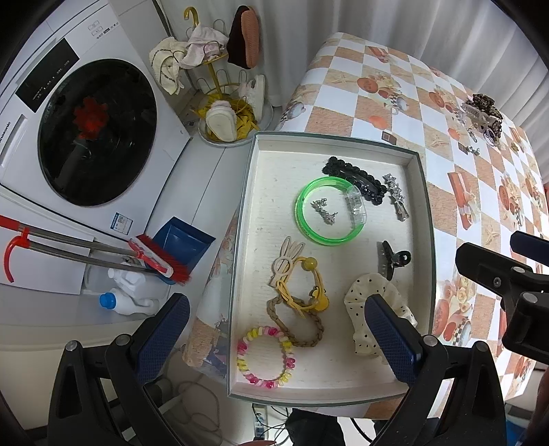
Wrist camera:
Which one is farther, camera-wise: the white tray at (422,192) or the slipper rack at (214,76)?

slipper rack

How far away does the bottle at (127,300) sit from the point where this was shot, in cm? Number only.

60.1

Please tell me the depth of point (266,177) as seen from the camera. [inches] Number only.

9.6

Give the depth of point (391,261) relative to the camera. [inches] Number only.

7.8

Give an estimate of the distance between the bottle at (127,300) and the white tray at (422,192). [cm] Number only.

86.6

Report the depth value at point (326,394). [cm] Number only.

17.6

